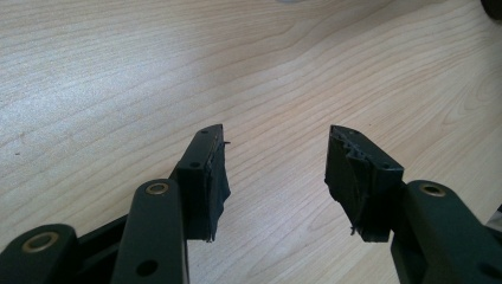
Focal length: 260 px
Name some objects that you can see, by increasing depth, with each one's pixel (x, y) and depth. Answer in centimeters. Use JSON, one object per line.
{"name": "black object", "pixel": [148, 244], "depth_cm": 6.3}
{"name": "black object", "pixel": [437, 239], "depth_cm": 6.4}

